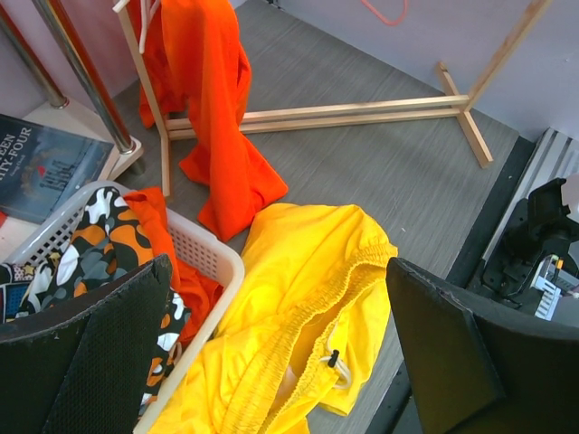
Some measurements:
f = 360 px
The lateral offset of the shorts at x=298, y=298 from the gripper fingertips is seventeen millimetres right.
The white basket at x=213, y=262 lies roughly three hundred fifty-three millimetres from the fingertips.
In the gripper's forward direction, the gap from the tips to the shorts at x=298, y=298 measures one hundred fifty-nine millimetres.
